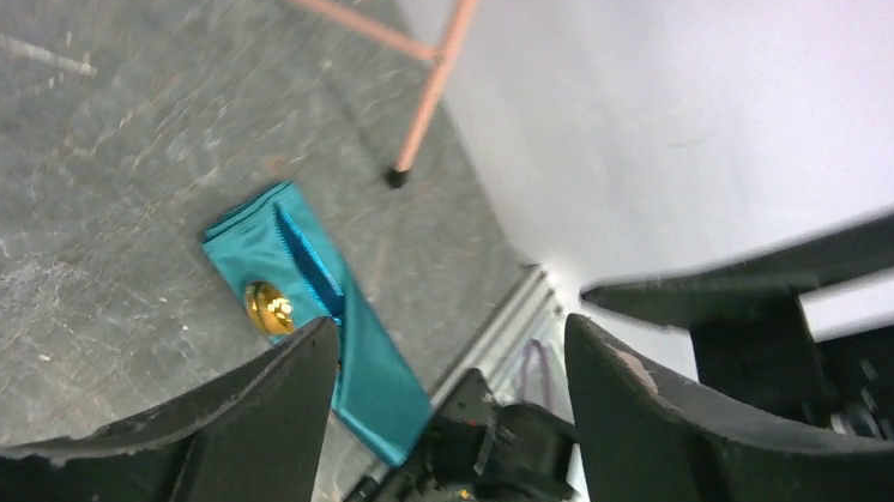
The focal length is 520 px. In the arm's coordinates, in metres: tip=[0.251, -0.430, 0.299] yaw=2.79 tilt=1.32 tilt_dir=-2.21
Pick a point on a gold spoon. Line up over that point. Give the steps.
Gold spoon: pixel (269, 306)
Where the gripper would land: (129, 386)
Offset right in the image ≈ 0.079 m
Offset up in the image ≈ 0.062 m
Image right, in the arm's axes = (cos(yaw), sin(yaw)) = (cos(2.79), sin(2.79)) = (-0.939, 0.344)
Image up, in the arm's axes = (-sin(yaw), cos(yaw)) = (-0.344, -0.939)
Move = offset right × image right + offset up × image up = 0.079 × (-0.939, 0.344) + 0.062 × (-0.344, -0.939) = (-0.096, -0.031) m
New position = tip + move = (0.251, -0.430) + (-0.096, -0.031) = (0.155, -0.461) m
Length of the move = √((-0.096)² + (-0.031)²) = 0.101 m
Lined up before moving (within 0.02 m)? 0.101 ≥ 0.02, so no
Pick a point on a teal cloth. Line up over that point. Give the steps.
Teal cloth: pixel (269, 243)
Where the gripper would land: (129, 386)
Offset right in the image ≈ 0.073 m
Offset up in the image ≈ 0.111 m
Image right, in the arm's axes = (cos(yaw), sin(yaw)) = (cos(2.79), sin(2.79)) = (-0.939, 0.344)
Image up, in the arm's axes = (-sin(yaw), cos(yaw)) = (-0.344, -0.939)
Move = offset right × image right + offset up × image up = 0.073 × (-0.939, 0.344) + 0.111 × (-0.344, -0.939) = (-0.107, -0.079) m
New position = tip + move = (0.251, -0.430) + (-0.107, -0.079) = (0.144, -0.509) m
Length of the move = √((-0.107)² + (-0.079)²) = 0.133 m
Lined up before moving (within 0.02 m)? 0.133 ≥ 0.02, so no
